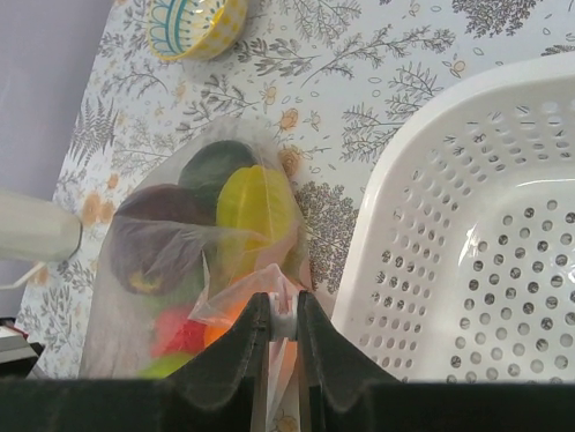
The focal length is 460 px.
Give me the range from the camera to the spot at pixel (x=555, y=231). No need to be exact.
That's 25 centimeters.
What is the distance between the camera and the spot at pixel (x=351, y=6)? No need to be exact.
38 centimeters.
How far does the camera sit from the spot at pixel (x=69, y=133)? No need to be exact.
It's 70 centimeters away.
